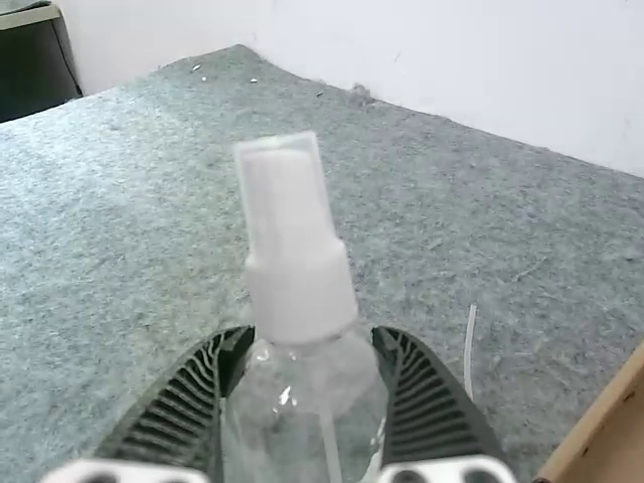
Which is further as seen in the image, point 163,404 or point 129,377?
point 129,377

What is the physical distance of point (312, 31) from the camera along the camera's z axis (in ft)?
2.11

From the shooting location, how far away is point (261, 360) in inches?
4.50

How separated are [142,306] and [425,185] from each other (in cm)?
26.5

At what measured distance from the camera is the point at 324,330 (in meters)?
0.11

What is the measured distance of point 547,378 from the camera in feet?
0.91

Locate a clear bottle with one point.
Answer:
(302,377)

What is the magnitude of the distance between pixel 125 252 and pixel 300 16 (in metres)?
0.45

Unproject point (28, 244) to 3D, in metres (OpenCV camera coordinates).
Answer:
(-0.244, 0.001, 0.367)

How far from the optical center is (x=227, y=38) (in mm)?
775

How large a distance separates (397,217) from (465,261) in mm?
71

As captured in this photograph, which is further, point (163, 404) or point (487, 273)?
point (487, 273)

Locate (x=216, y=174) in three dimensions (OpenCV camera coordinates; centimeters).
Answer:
(-11.2, -6.7, 44.5)

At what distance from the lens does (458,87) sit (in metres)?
0.53

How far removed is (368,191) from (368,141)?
9.9cm

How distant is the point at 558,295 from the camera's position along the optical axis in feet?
1.08

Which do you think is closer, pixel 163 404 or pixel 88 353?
pixel 163 404

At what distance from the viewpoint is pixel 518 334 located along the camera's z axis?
0.30 m
